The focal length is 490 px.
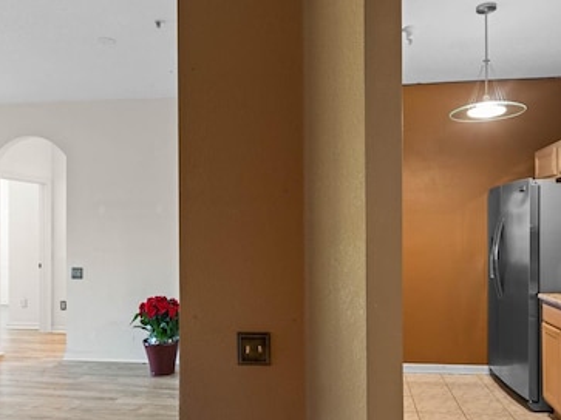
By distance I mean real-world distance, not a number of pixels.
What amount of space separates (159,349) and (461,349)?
2.93 metres

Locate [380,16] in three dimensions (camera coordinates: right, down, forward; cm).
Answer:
(25, -47, 121)

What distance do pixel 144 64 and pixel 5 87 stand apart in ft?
5.63

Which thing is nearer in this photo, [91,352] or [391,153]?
[391,153]

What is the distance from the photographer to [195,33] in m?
1.72

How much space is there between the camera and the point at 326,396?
1.42 meters

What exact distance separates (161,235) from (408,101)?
292cm

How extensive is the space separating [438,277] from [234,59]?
3630 mm

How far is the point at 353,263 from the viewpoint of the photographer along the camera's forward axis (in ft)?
4.04

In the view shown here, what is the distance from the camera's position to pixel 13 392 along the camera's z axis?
169 inches

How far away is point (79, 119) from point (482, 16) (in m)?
4.21

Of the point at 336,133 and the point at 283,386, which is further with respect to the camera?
the point at 283,386

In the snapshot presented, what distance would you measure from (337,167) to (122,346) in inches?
182

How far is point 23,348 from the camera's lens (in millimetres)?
6052

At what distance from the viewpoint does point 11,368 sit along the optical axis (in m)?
5.12

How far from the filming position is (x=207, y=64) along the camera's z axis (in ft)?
5.59

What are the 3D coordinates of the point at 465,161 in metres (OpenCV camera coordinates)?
(1.80, -0.47, 4.73)

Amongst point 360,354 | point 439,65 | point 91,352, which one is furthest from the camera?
point 91,352

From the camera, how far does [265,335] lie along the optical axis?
5.35 feet

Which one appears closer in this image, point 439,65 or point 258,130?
point 258,130

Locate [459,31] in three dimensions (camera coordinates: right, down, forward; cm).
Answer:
(132, -130, 361)

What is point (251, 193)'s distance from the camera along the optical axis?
65.4 inches

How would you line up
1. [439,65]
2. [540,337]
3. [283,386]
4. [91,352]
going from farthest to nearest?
[91,352], [439,65], [540,337], [283,386]
